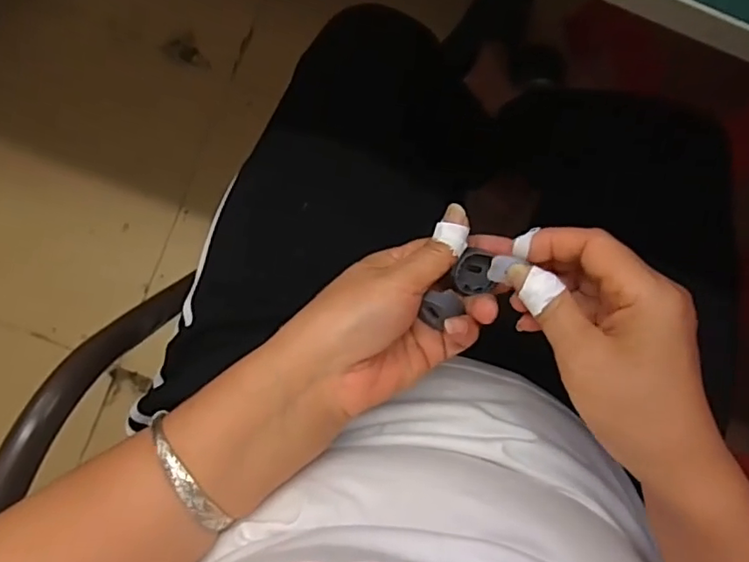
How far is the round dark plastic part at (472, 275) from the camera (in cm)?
32.8
